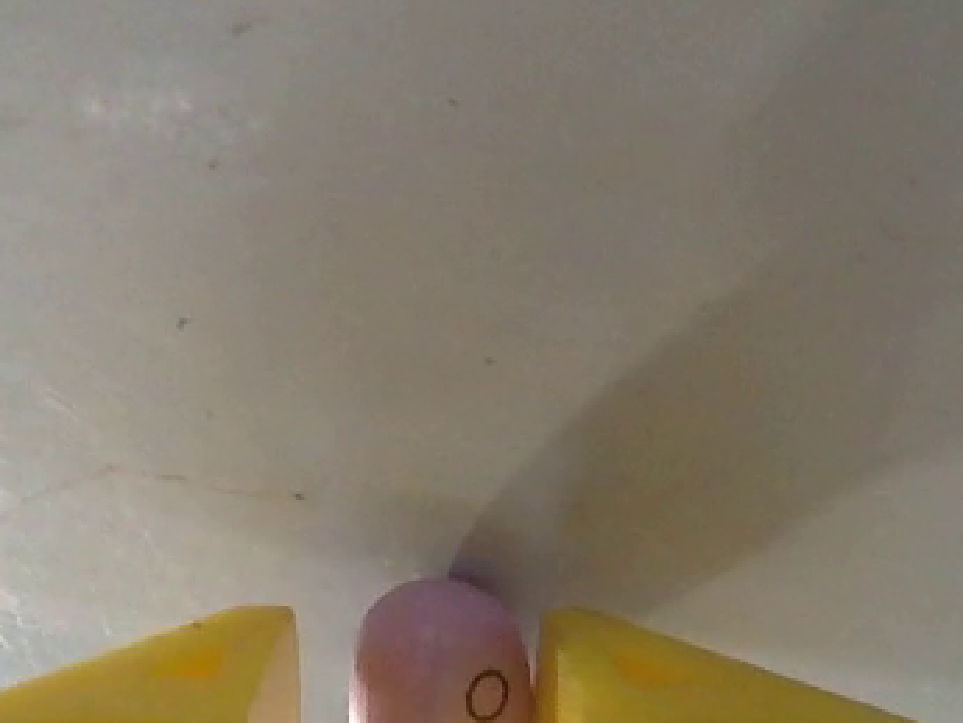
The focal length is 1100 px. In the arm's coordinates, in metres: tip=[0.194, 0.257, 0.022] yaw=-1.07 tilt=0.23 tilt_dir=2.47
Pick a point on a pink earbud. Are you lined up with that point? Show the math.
Pink earbud: pixel (445, 710)
Spot straight below the gripper: (417, 661)
Gap right in the picture ~ 0.003 m
Gap up in the picture ~ -0.001 m
Picture right, in the arm's axes = (cos(yaw), sin(yaw)) = (cos(-1.07), sin(-1.07)) = (0.480, -0.877)
Picture up, in the arm's axes = (-sin(yaw), cos(yaw)) = (0.877, 0.480)
Move = gap right * picture right + gap up * picture up = 0.003 * (0.480, -0.877) + (-0.001) * (0.877, 0.480) = (0.001, -0.003) m
Goal = tip + move = (0.194, 0.257) + (0.001, -0.003) = (0.195, 0.254) m
Length of the move = sqrt(0.001**2 + (-0.003)**2) = 0.003 m
Lined up (within 0.02 m)? 0.003 < 0.02, so yes
